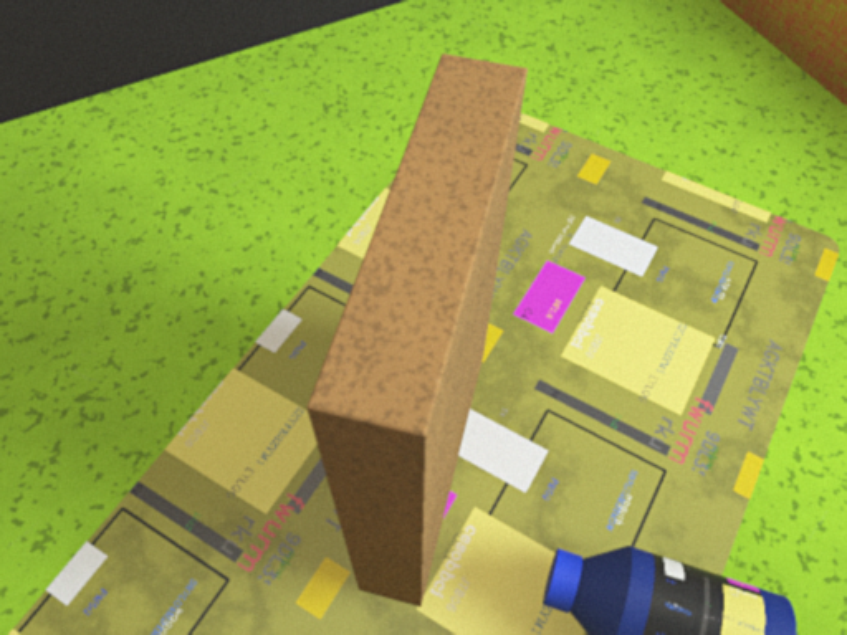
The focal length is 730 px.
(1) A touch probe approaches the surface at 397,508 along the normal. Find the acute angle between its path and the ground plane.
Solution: approx. 0 deg
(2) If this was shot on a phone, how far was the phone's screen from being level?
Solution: approx. 33 deg
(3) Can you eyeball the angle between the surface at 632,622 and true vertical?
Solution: approx. 57 deg
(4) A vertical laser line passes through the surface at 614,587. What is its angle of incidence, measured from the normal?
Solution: approx. 34 deg
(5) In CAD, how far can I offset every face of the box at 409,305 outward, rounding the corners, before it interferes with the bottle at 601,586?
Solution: approx. 2.5 inches
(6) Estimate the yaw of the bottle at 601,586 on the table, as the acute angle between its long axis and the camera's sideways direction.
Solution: approx. 19 deg
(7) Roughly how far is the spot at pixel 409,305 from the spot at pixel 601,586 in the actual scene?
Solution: approx. 8.4 inches
